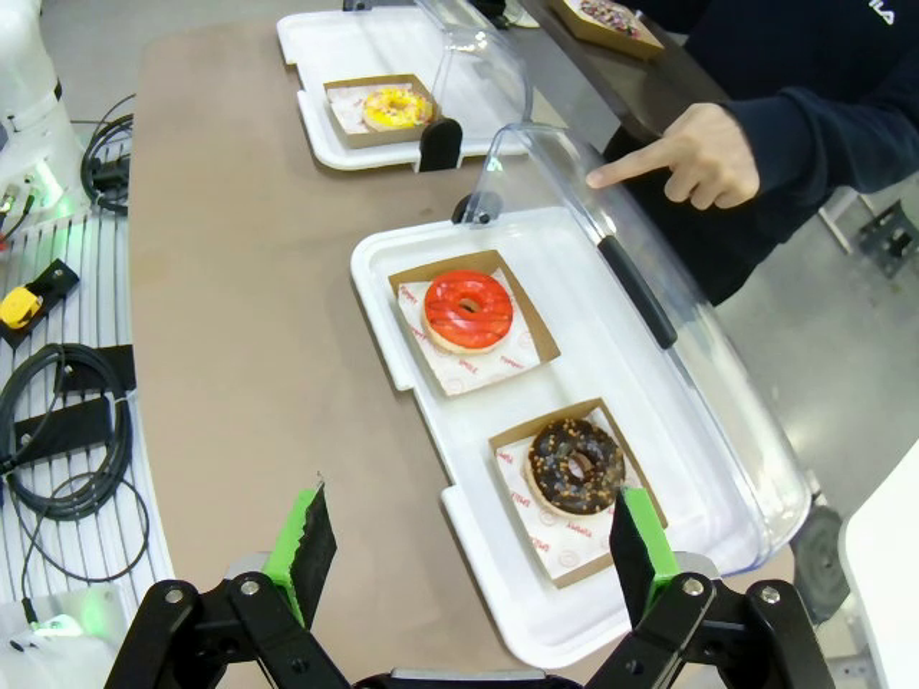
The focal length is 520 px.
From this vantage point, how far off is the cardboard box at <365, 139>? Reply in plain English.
Along the camera's viewing axis, the cardboard box at <365, 139> is 61.3 centimeters out.

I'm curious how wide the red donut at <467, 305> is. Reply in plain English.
To grasp the red donut at <467, 305>, the gripper must open about 8.6 centimeters.

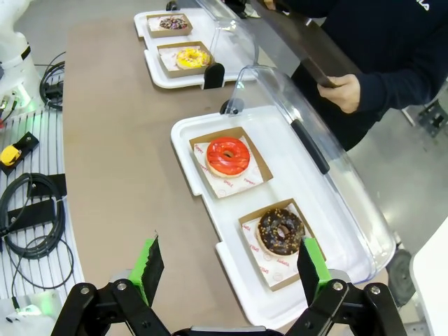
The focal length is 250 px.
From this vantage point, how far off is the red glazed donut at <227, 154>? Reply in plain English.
Along the camera's viewing axis, the red glazed donut at <227, 154> is 51.2 centimeters out.

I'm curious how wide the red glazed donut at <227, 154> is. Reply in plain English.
To grasp the red glazed donut at <227, 154>, the gripper must open about 8.7 centimeters.

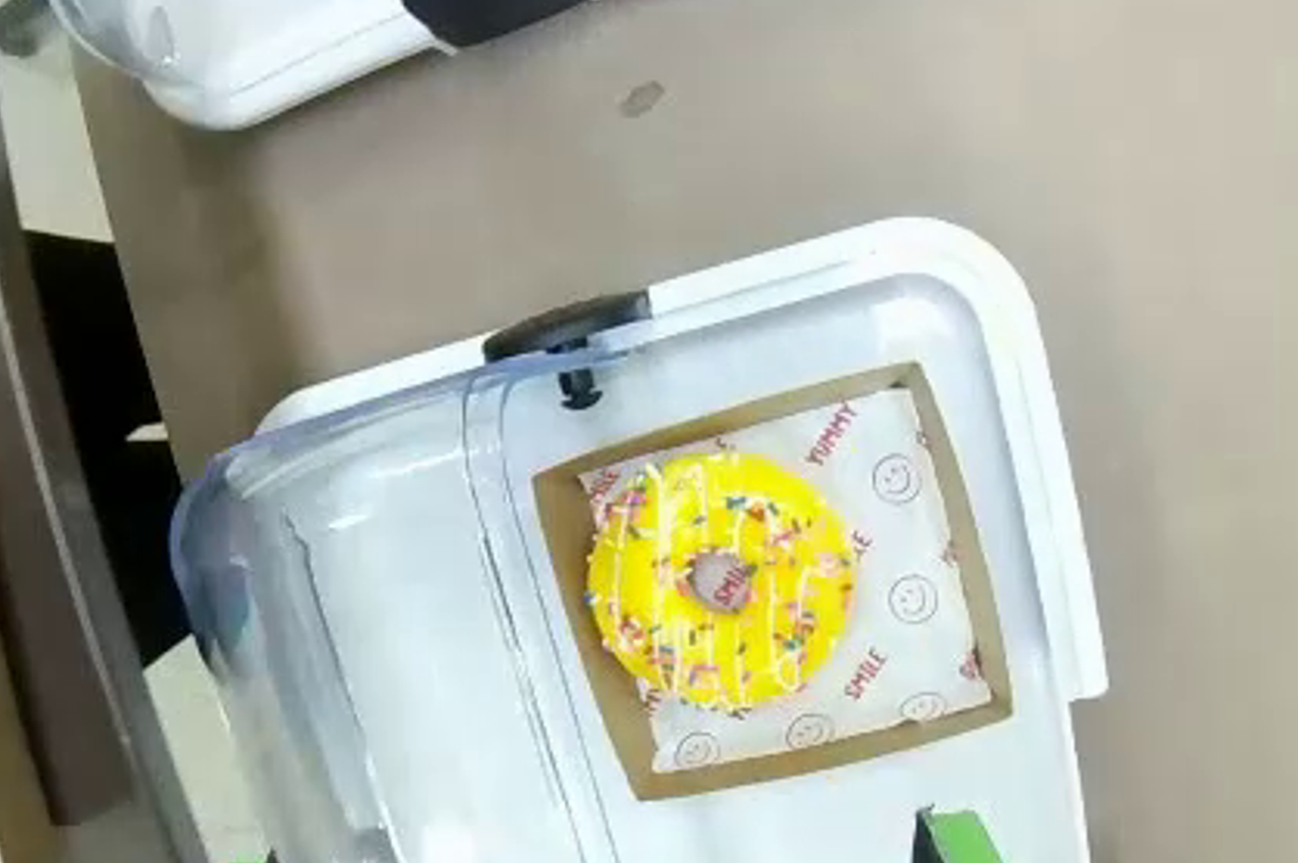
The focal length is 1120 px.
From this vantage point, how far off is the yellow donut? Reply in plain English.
Along the camera's viewing axis, the yellow donut is 38.2 centimeters out.

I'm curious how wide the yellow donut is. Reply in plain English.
To grasp the yellow donut, the gripper must open about 9.3 centimeters.

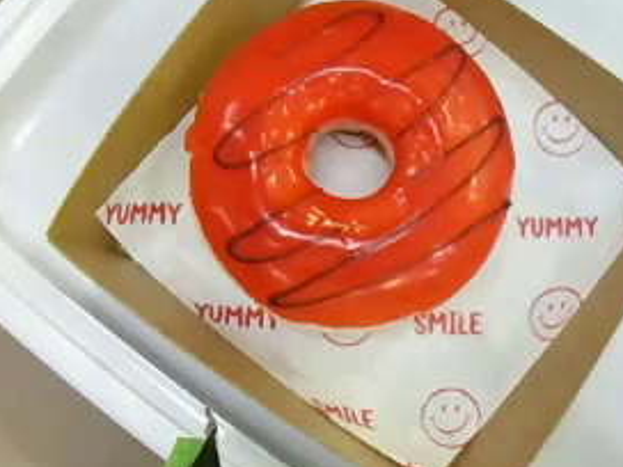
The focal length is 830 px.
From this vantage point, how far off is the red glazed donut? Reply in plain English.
Along the camera's viewing axis, the red glazed donut is 21.3 centimeters out.

